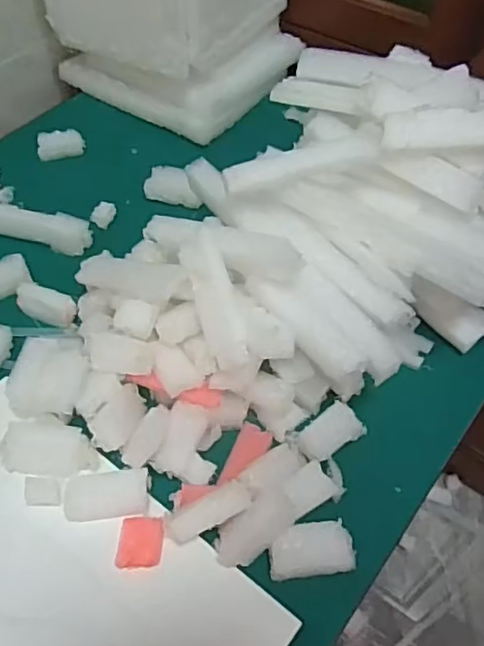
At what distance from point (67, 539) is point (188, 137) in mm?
469

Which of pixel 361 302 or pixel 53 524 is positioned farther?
pixel 361 302

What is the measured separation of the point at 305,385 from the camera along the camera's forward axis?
499mm

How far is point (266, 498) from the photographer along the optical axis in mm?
422

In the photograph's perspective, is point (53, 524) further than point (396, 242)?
No

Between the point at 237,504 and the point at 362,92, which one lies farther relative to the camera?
the point at 362,92

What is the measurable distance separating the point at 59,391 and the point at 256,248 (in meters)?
0.182

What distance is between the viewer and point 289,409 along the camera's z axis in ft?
1.598

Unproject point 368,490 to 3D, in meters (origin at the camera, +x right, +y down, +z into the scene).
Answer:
(0.092, 0.123, 0.455)

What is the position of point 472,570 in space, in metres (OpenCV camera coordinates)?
(0.415, 0.448, 1.129)

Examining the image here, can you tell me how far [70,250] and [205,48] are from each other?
0.874 ft

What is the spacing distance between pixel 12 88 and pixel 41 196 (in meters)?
0.185

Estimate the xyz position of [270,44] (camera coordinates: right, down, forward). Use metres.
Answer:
(0.033, -0.343, 0.757)

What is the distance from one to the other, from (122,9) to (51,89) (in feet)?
0.555

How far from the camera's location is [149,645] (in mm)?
388

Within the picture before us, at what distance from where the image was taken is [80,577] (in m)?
0.400

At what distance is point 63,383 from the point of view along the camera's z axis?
1.499ft

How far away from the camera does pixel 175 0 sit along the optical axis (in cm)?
60.5

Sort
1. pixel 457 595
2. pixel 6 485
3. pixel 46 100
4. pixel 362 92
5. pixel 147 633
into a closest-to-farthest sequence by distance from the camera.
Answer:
pixel 147 633
pixel 6 485
pixel 362 92
pixel 46 100
pixel 457 595

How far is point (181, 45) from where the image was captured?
2.114 ft

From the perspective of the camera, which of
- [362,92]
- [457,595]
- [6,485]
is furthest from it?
[457,595]

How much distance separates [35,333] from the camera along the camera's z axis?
523 millimetres

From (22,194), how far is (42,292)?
0.163m
